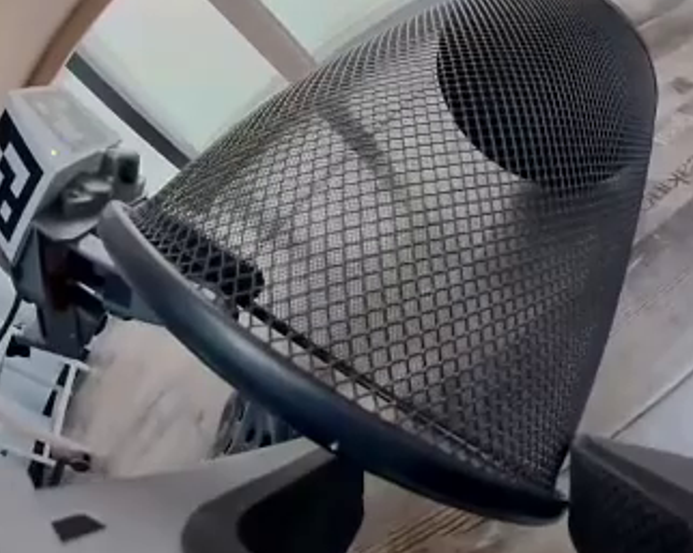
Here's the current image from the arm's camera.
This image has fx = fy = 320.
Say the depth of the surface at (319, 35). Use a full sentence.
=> The distance from the camera to the surface at (319, 35) is 1252 millimetres.
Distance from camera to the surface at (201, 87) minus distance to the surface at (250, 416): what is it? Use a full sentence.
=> The range offset of the surface at (201, 87) beyond the surface at (250, 416) is 1037 millimetres.
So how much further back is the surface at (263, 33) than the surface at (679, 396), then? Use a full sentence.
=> The additional distance from the camera to the surface at (263, 33), beyond the surface at (679, 396), is 299 millimetres.
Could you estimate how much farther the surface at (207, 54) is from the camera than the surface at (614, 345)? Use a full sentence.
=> The depth gap between the surface at (614, 345) and the farther surface at (207, 54) is 1082 millimetres.
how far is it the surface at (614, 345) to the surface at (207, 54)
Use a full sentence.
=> The actual distance between the surface at (614, 345) and the surface at (207, 54) is close to 1641 millimetres.
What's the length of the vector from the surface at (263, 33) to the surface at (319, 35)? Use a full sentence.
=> The vector from the surface at (263, 33) to the surface at (319, 35) has a length of 1064 millimetres.
